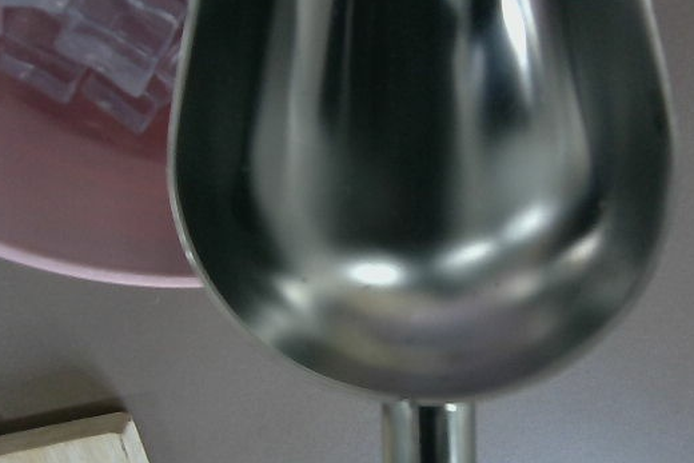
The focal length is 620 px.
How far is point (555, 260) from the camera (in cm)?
13.6
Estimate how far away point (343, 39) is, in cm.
13.2
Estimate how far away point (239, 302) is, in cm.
12.5
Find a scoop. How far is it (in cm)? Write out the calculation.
Position in the image: (423, 138)
Endpoints: (199, 272), (645, 272)
Size in the image = 645 − 199 = 446 px
True size ≈ 9.8 cm
Distance = focal length × true size ÷ size in the image = 620 × 9.8 ÷ 446 = 13.6 cm
